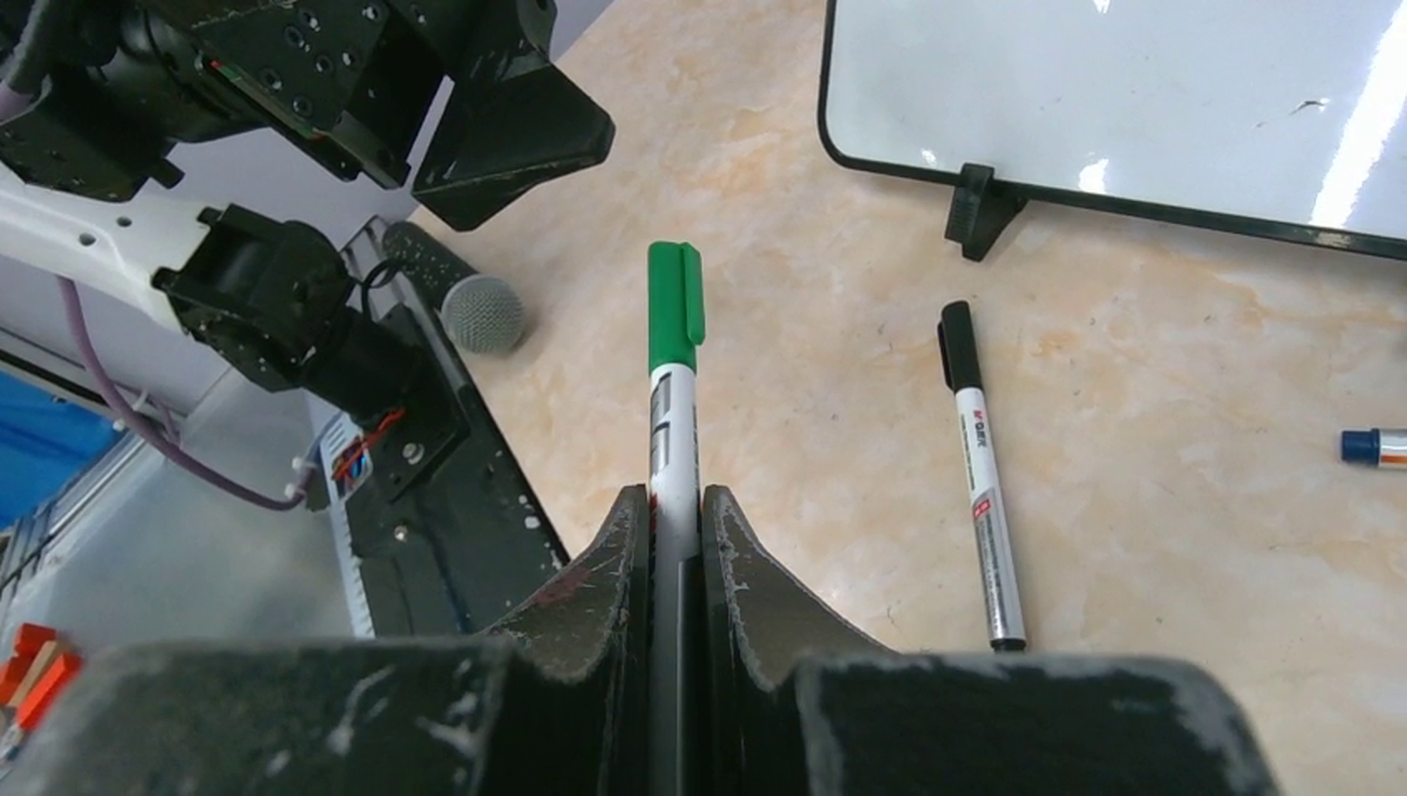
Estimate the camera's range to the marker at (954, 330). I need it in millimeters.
283 millimeters.

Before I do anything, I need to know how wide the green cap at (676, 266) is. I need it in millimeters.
About 12 millimeters across.

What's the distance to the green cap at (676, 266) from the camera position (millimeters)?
About 170 millimeters from the camera.

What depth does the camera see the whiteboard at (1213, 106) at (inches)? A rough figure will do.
About 9 inches.

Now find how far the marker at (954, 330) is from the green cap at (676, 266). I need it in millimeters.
My estimate is 155 millimeters.

